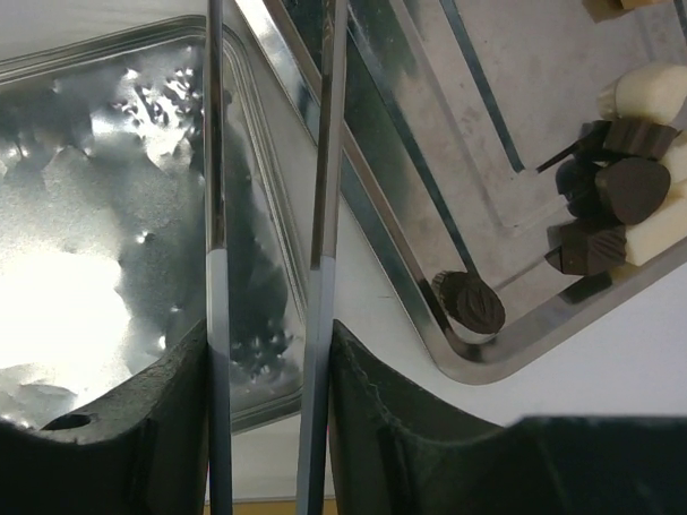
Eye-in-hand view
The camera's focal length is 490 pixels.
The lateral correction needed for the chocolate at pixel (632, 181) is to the right.
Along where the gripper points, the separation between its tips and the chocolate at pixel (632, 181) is 4.0 in.
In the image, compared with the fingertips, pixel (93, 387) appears lower.
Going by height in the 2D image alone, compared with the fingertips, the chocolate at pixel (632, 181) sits higher.
